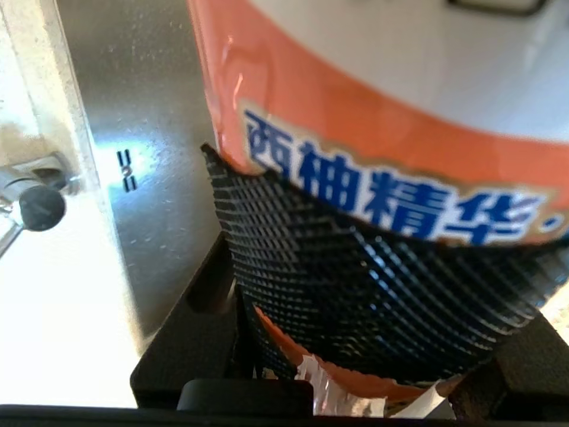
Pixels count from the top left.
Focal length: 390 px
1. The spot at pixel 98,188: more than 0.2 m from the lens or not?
yes
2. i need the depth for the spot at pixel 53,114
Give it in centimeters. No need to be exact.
42 cm
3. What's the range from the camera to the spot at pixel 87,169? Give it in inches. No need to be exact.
17 in
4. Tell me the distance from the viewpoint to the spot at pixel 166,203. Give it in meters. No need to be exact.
0.50 m
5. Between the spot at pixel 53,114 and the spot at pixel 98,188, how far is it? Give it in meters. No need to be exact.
0.09 m
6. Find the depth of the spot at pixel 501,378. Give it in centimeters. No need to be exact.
7 cm
